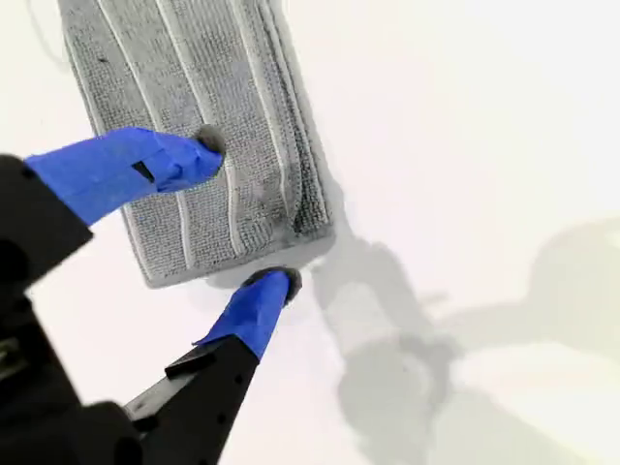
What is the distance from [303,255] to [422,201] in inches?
2.42

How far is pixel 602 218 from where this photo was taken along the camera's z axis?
0.149m

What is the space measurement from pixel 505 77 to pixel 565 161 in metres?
0.035

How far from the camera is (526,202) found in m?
0.158

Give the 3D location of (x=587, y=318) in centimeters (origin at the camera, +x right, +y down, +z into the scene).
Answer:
(10.0, 3.1, 16.0)

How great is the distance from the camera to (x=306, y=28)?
0.175m

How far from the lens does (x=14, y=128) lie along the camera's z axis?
0.900 feet

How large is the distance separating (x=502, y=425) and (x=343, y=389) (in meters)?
0.073

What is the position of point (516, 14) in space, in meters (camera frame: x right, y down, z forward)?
(0.066, -0.071, 0.143)

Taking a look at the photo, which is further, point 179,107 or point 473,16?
point 179,107

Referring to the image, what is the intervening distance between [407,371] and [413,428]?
30 millimetres

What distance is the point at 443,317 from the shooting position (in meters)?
0.185

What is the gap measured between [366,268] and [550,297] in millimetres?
72

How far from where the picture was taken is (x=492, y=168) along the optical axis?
0.159 metres

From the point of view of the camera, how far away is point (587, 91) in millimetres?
140

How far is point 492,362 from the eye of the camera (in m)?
0.181

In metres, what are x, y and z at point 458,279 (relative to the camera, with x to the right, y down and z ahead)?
(0.059, 0.019, 0.177)

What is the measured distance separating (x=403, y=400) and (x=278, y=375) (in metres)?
0.068

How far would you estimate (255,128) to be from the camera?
193mm
